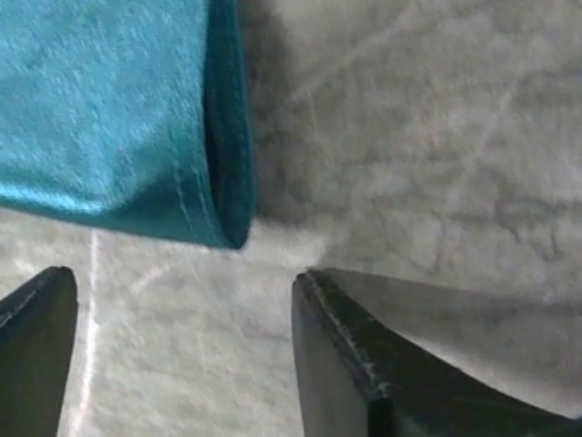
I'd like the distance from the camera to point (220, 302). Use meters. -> 0.169
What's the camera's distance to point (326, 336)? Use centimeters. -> 10.7
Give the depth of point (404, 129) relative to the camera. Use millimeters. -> 129
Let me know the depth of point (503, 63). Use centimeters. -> 11.7
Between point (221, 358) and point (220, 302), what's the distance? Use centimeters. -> 1.7
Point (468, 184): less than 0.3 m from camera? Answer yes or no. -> yes
